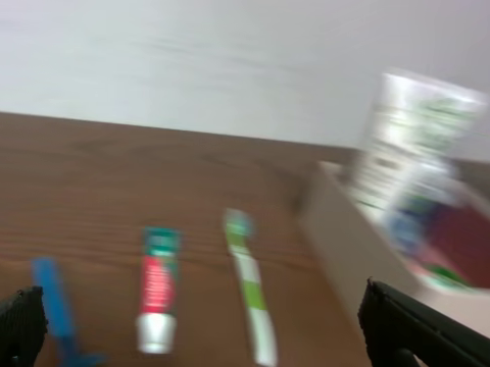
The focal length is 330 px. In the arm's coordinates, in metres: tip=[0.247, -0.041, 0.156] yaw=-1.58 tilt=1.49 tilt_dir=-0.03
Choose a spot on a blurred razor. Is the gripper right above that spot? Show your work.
Blurred razor: at (53, 306)
Where the gripper would land: below the image
Gap right in the image ≈ -0.081 m
Gap up in the image ≈ 0.110 m
Image right, in the arm's axes = (cos(yaw), sin(yaw)) = (cos(-1.58), sin(-1.58)) = (-0.009, -1.000)
Image up, in the arm's axes = (-sin(yaw), cos(yaw)) = (1.000, -0.009)
Move = gap right × image right + gap up × image up = -0.081 × (-0.009, -1.000) + 0.110 × (1.000, -0.009) = (0.111, 0.080) m
Goal = tip + move = (0.247, -0.041) + (0.111, 0.080) = (0.358, 0.039) m
Distance to move = √(0.111² + 0.080²) = 0.137 m
Lined up (within 0.02 m)? 0.137 ≥ 0.02, so no
